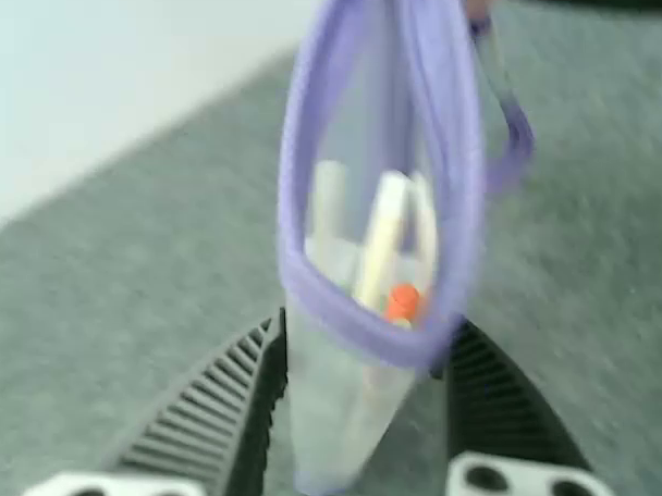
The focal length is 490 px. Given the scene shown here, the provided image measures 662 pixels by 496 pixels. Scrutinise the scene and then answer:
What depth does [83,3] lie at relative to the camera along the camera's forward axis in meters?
0.404

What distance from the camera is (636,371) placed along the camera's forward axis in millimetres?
259

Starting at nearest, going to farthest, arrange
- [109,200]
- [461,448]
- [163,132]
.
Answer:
[461,448]
[109,200]
[163,132]

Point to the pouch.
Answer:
(371,310)

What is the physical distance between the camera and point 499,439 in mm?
83

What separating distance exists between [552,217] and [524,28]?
0.257m

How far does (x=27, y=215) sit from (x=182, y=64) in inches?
7.99

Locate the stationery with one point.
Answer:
(384, 239)

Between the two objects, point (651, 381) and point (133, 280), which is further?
point (133, 280)

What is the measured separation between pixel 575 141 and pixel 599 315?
6.12 inches

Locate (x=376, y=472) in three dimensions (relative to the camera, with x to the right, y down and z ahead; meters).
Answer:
(0.023, 0.114, 0.250)

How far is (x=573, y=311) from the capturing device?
287 mm

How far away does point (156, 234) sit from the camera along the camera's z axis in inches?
15.70

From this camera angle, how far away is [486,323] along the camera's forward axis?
29.2 cm

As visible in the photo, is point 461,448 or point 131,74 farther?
point 131,74

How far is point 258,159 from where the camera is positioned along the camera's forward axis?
1.438 ft

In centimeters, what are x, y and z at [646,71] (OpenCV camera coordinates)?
(26.4, -14.8, 41.4)

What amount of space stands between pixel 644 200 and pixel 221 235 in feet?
0.982

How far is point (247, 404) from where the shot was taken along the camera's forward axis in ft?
0.307
